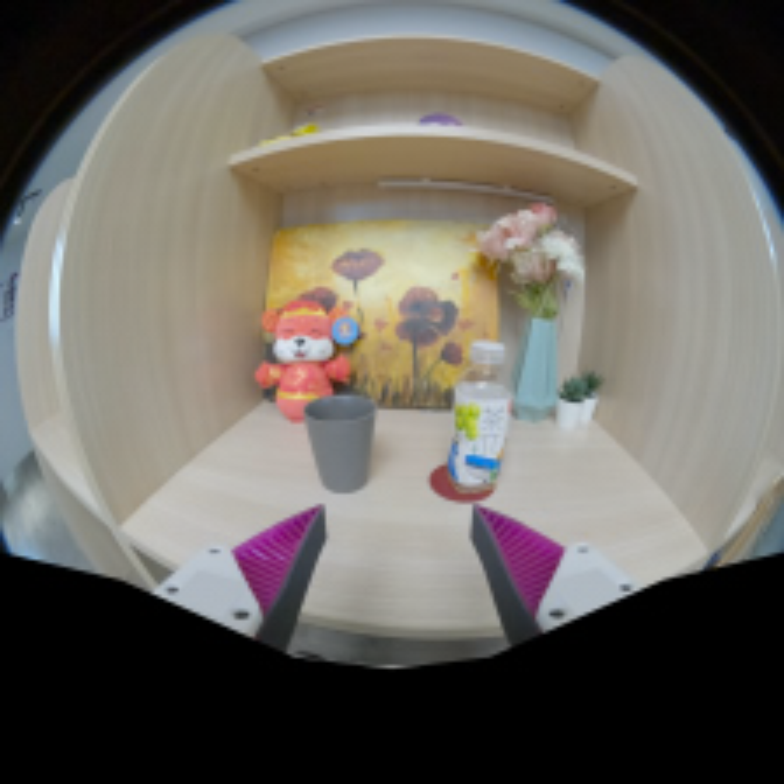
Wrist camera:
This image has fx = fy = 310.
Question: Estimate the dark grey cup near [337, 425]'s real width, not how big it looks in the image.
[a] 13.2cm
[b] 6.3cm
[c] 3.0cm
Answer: b

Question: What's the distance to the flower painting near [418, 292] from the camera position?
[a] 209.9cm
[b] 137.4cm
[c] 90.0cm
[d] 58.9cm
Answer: d

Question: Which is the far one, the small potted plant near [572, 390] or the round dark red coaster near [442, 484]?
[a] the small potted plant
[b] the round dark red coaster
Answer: a

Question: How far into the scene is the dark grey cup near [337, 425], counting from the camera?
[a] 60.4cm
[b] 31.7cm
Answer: b

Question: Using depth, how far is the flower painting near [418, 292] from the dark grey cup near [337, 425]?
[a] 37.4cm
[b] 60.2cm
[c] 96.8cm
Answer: a

